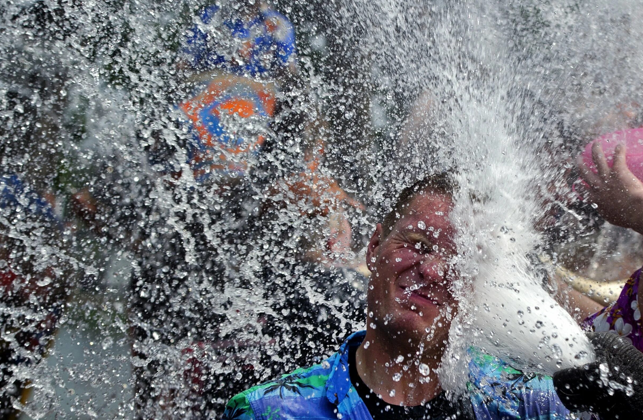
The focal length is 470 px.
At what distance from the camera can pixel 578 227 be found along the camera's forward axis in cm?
264

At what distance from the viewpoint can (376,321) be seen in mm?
1724

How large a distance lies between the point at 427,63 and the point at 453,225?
2.14 metres

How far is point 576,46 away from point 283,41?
227cm

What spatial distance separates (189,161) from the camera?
9.34ft

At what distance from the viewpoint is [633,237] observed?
2.56 metres

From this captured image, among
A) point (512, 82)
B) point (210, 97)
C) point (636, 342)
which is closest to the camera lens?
point (636, 342)

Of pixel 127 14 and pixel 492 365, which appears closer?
pixel 492 365

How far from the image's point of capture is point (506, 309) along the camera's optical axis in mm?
1871

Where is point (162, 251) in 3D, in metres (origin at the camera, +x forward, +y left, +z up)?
(2.67, 0.90, -0.24)

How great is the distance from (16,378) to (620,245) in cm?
334

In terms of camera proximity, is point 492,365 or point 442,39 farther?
point 442,39

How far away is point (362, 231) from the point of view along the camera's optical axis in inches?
122

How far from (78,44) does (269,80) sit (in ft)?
4.06

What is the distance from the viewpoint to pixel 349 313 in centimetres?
250

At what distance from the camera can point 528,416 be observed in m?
1.61

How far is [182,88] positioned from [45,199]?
3.46ft

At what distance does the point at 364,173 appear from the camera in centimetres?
341

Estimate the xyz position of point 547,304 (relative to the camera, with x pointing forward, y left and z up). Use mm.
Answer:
(1931, -917, -381)

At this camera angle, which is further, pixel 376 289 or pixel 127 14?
pixel 127 14

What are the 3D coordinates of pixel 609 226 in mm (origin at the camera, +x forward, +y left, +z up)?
(2563, -1546, -90)

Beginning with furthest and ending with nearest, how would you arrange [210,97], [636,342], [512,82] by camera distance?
1. [512,82]
2. [210,97]
3. [636,342]

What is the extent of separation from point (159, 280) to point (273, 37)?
1836 mm
